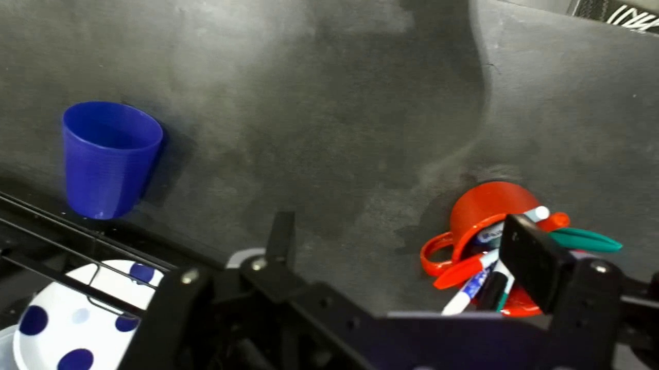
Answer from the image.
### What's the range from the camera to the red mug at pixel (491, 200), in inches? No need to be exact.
12 in.

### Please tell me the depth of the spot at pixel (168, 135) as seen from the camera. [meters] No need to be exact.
0.40 m.

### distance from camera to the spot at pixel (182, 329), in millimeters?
86 mm.

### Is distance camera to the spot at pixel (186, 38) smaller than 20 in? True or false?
True.

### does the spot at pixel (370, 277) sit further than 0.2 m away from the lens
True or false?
True.

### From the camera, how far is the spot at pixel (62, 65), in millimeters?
392 mm.

